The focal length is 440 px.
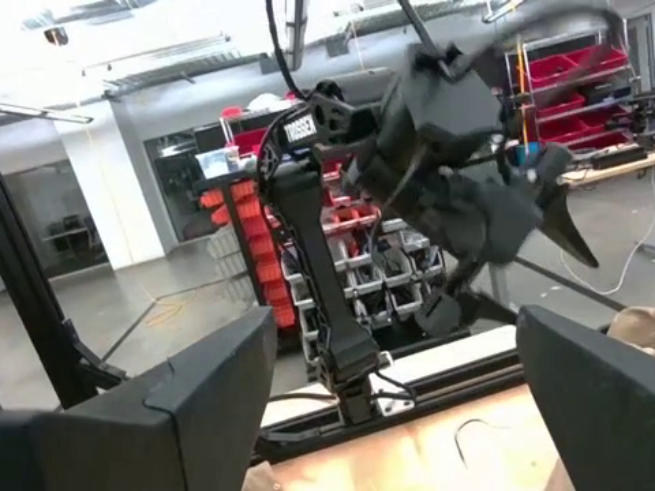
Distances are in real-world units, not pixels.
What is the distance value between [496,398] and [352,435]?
224mm

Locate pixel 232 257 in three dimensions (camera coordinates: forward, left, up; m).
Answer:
(2.797, 0.590, -0.073)

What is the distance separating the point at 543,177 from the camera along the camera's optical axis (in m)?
0.334

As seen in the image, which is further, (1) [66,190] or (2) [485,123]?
(1) [66,190]

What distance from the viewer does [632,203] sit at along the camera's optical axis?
379.2 cm

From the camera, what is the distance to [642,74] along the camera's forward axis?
445.6 cm

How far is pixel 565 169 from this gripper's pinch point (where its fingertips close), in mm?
298

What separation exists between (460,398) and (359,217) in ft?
5.405

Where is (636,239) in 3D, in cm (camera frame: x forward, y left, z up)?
(307.7, -226.6, 4.5)

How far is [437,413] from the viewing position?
65.8cm

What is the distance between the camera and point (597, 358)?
73mm

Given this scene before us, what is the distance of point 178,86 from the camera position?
540.3 cm

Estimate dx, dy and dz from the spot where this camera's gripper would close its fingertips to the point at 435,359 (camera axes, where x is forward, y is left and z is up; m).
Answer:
(0.681, -0.182, -0.188)

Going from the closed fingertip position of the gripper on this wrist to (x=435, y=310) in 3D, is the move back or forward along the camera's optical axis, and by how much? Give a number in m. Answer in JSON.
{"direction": "forward", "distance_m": 0.232}

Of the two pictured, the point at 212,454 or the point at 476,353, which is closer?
the point at 212,454

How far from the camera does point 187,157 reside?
221.06 inches

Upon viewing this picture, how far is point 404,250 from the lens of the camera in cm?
230.1

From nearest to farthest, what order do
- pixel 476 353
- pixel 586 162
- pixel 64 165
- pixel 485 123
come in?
pixel 485 123, pixel 476 353, pixel 586 162, pixel 64 165

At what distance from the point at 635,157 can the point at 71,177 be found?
5.692m

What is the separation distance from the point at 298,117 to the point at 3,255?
1.319ft

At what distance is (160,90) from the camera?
5.396 meters

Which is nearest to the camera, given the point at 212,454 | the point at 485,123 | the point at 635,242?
the point at 212,454

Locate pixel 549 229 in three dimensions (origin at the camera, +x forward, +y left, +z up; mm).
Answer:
(352, -183, 13)

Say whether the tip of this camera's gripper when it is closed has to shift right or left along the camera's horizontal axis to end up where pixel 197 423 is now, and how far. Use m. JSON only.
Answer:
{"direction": "left", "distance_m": 0.036}

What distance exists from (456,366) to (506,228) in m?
0.513

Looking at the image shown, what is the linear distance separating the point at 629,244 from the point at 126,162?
17.521 feet
